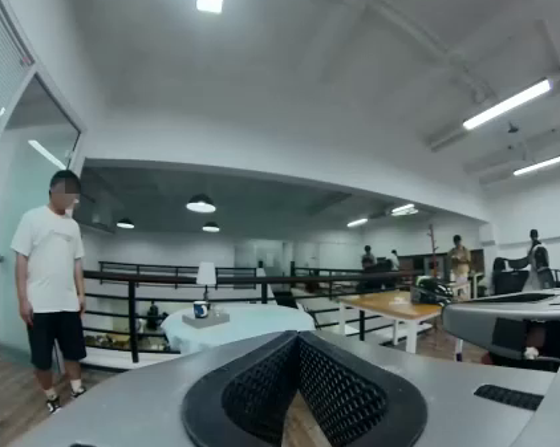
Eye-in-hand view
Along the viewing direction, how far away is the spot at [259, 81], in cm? approx. 248.1 cm
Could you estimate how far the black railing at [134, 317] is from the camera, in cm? approx. 162.0 cm
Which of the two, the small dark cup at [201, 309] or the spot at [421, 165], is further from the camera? the spot at [421, 165]
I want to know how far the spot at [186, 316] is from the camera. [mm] approx. 1102 mm
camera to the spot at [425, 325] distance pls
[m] approx. 2.543 m
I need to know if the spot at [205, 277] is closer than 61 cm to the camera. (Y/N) N
